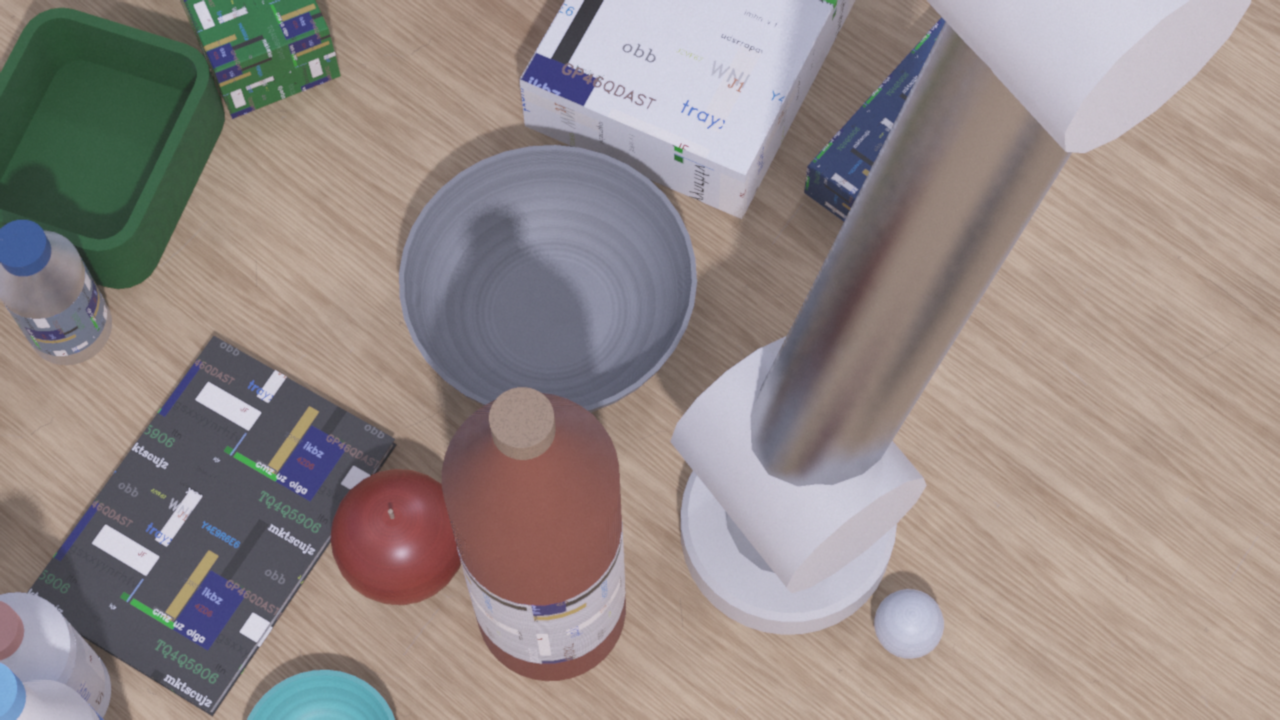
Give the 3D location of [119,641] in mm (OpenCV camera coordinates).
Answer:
(-302, 163, 1306)

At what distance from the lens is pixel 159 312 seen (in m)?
1.398

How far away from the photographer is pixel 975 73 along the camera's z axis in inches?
35.82

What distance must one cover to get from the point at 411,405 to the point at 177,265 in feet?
0.584

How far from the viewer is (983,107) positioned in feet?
3.011

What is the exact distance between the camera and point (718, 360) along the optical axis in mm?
1382

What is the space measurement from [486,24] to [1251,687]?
636 millimetres

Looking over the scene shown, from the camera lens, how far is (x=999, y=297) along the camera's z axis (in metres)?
1.397

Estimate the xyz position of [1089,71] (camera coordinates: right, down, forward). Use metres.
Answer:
(0.169, -0.108, 0.845)

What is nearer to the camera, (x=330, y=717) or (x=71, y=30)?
(x=330, y=717)

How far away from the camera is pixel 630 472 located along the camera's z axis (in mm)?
1355

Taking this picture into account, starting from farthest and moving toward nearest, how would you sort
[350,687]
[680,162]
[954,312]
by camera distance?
[680,162]
[350,687]
[954,312]

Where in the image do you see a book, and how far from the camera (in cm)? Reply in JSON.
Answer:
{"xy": [211, 524], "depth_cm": 133.3}

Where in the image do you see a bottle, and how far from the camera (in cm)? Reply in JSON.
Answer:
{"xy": [539, 532], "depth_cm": 108.0}

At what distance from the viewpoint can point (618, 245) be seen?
55.10 inches

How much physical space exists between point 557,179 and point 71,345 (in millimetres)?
312

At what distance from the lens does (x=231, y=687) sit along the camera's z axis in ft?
4.280

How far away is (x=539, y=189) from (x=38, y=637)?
1.359ft

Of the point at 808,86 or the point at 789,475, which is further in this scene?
the point at 808,86
